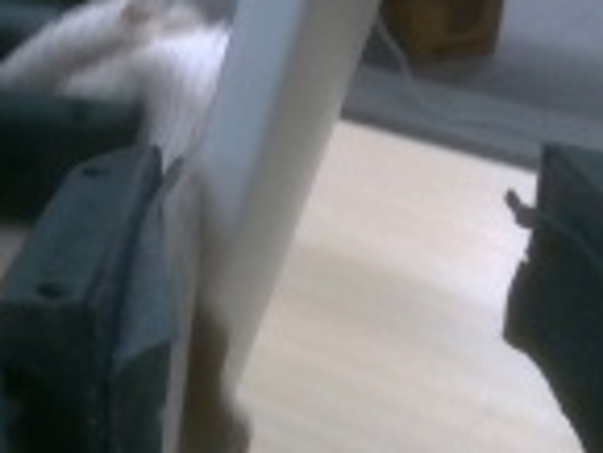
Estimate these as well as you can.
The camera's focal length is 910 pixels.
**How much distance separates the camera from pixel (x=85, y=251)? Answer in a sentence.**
From the look of it, pixel (x=85, y=251) is 3.0 inches from the camera.

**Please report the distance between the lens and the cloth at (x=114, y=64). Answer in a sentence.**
From where the picture was taken, the cloth at (x=114, y=64) is about 5.7 inches away.

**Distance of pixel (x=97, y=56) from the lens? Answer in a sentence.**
Measured from the camera, pixel (x=97, y=56) is 5.7 inches away.

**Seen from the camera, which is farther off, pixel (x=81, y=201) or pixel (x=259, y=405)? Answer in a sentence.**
In terms of distance to the camera, between pixel (x=81, y=201) and pixel (x=259, y=405) the larger belongs to pixel (x=259, y=405).

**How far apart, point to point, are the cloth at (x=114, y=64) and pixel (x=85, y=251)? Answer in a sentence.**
A straight line from the cloth at (x=114, y=64) to pixel (x=85, y=251) would be 3.0 inches long.

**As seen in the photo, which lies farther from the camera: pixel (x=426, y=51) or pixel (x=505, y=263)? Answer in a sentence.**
From the camera's viewpoint, the farther of pixel (x=426, y=51) and pixel (x=505, y=263) is pixel (x=426, y=51).

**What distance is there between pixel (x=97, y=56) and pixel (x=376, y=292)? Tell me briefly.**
Straight-line distance, pixel (x=97, y=56) to pixel (x=376, y=292): 11.9 inches.

